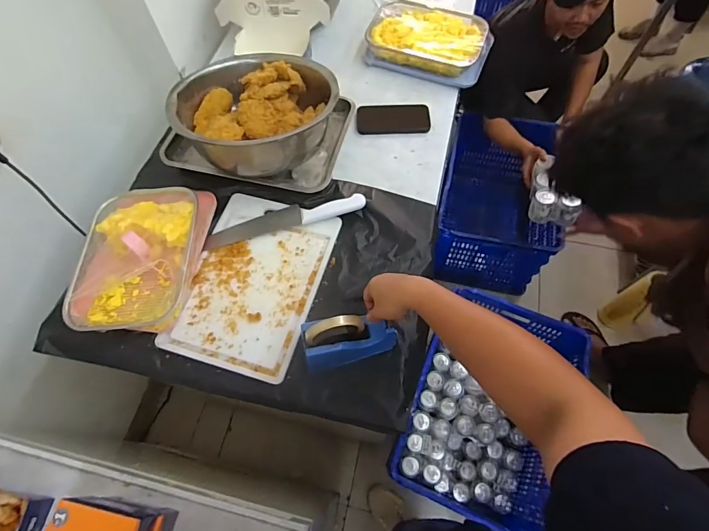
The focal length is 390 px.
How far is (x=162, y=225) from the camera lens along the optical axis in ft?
2.47

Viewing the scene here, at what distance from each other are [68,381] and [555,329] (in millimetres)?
1386

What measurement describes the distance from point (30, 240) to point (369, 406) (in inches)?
33.47

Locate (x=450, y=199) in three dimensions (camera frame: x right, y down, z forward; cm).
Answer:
(45.8, -31.5, 187.0)

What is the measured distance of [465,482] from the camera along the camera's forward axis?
1236 mm

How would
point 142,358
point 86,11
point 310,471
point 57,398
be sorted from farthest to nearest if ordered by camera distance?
1. point 310,471
2. point 57,398
3. point 86,11
4. point 142,358

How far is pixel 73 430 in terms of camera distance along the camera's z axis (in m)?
1.11

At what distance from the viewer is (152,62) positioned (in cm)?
110.2

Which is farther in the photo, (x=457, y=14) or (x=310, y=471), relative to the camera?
(x=310, y=471)

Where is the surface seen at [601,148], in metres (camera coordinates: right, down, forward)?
(0.320, -0.152, 0.505)

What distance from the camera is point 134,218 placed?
0.77m

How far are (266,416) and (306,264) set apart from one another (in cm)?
90.2

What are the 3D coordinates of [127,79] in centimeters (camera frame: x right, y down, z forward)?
(-61.7, -50.5, 106.8)

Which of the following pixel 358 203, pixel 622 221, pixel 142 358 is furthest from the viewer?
pixel 358 203

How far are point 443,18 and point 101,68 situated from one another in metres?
0.89

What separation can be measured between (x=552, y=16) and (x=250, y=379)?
1355 mm

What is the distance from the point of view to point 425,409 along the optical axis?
125.3 cm

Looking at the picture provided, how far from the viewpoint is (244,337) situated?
700mm

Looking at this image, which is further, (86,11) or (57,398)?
(57,398)

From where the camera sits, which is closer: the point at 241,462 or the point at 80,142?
the point at 80,142

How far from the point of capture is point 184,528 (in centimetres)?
58.4

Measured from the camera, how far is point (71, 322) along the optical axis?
68.8cm

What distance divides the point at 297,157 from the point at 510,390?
23.60 inches
